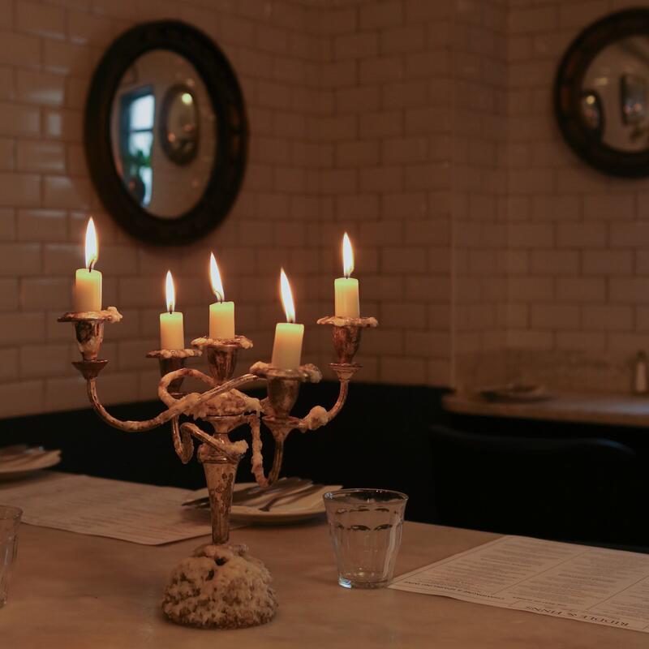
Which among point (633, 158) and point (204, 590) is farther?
point (633, 158)

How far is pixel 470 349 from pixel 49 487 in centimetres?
201

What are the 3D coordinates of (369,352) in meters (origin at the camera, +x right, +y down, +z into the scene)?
(0.16, 0.10, 3.85)

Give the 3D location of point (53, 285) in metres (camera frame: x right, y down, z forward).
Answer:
(-0.74, -0.11, 3.02)

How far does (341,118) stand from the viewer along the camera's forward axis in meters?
3.91

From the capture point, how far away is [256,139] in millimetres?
3705

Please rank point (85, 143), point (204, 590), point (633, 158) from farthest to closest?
point (633, 158) > point (85, 143) > point (204, 590)

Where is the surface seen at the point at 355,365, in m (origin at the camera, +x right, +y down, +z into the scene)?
(0.04, 0.05, 1.27)

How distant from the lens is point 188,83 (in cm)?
340

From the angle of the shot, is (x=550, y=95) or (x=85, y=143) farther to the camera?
(x=550, y=95)

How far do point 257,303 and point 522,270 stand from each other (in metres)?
1.00

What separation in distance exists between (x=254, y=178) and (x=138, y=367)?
81 cm

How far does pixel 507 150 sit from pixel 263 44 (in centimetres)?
97

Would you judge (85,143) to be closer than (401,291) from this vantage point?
Yes

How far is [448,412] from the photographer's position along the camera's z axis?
365 centimetres

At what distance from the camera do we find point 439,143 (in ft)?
12.1

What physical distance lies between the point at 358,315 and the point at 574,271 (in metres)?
2.76

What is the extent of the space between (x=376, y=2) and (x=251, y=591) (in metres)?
2.95

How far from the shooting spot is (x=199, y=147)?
346 cm

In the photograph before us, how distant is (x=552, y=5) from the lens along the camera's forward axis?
3.91 meters

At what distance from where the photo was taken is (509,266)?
403cm

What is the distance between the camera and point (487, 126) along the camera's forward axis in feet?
12.7

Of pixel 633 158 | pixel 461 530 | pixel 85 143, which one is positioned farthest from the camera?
pixel 633 158
